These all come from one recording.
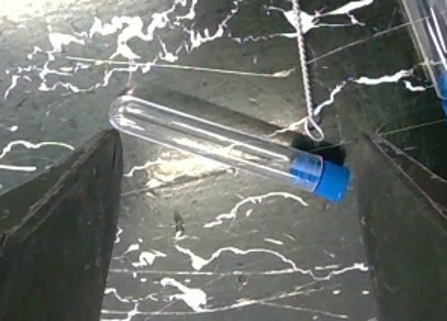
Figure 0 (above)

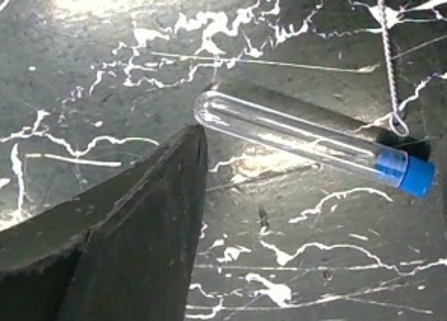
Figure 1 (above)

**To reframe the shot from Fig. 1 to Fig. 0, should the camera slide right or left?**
Right.

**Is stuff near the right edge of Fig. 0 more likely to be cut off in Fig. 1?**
Yes.

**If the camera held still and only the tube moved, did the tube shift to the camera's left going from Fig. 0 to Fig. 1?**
No.

